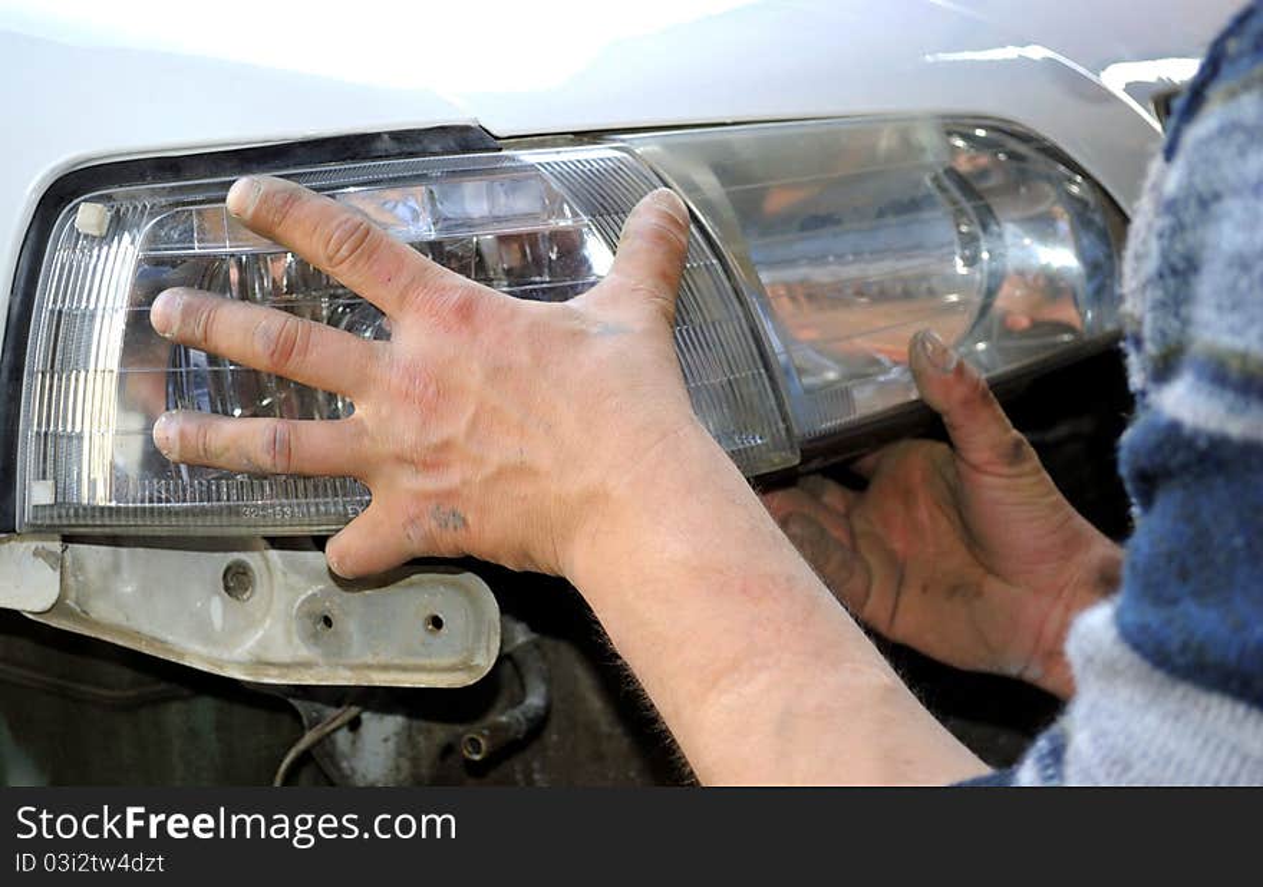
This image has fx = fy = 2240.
1. Compute the depth of the headlight lens @ (551, 240) in camera coordinates. (Unit: inches)
38.7 inches
2. Distance of the ribbed lens section @ (226, 257) relative to the metal bracket @ (276, 613)? (Unit: inches)
6.8 inches
